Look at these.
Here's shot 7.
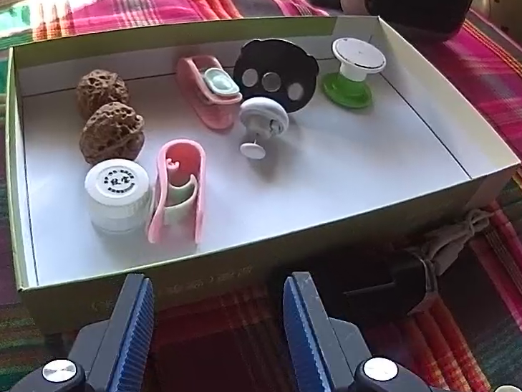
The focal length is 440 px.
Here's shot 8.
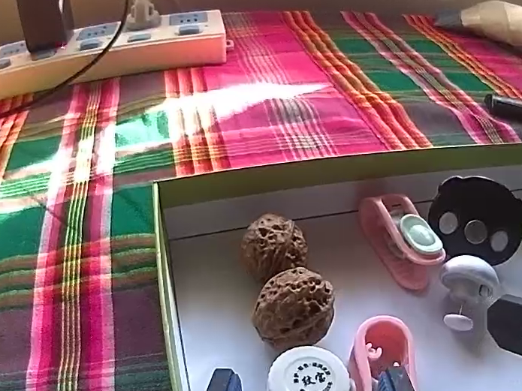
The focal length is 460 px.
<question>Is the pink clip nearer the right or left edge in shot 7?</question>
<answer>left</answer>
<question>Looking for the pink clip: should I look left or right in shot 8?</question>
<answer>right</answer>
